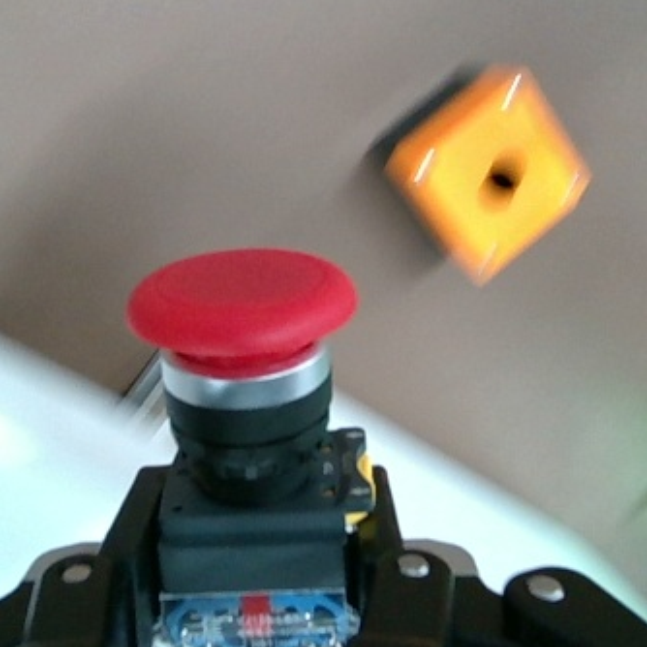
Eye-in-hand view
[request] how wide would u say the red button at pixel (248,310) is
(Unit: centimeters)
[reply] Around 3.8cm, I'd say.
